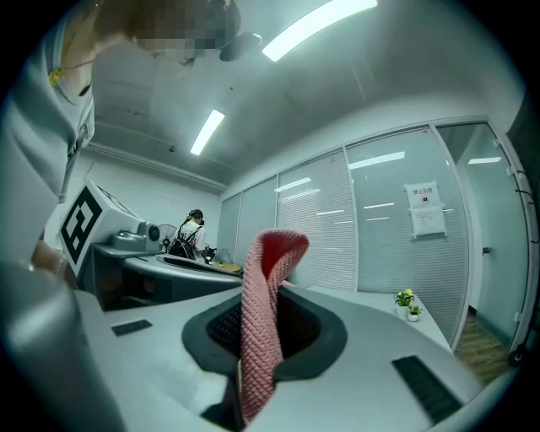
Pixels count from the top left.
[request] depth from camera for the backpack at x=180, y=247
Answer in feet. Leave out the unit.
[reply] 4.3
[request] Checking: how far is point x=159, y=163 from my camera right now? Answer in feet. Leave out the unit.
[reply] 6.8
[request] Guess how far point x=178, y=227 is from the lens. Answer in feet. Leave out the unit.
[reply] 8.6
